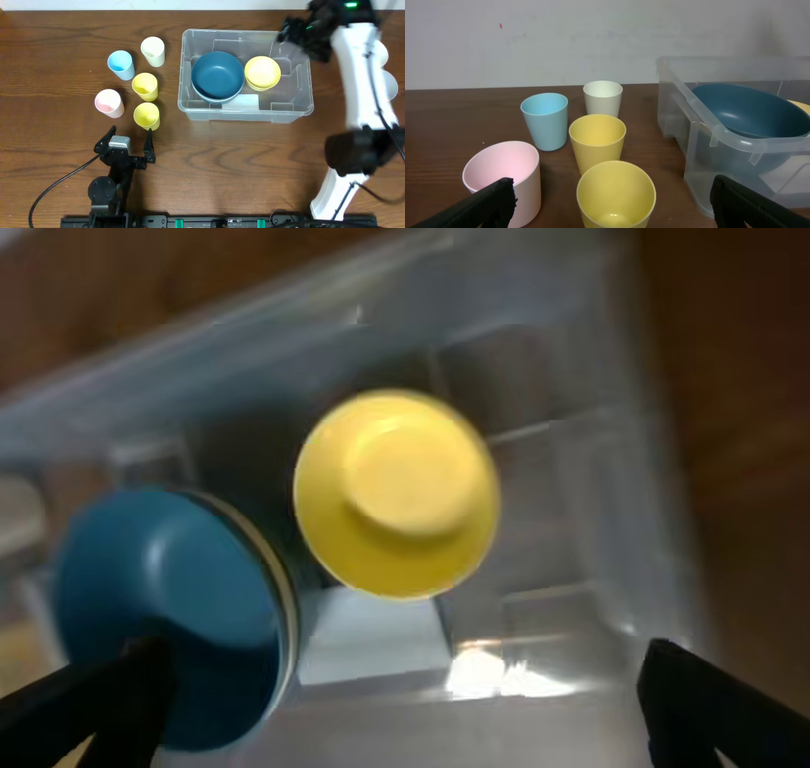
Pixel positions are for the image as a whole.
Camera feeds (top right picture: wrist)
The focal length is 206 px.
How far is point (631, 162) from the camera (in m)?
0.342
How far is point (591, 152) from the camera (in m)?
0.255
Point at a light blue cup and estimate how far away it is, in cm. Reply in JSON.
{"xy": [545, 119], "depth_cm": 31.2}
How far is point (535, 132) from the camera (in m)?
0.332
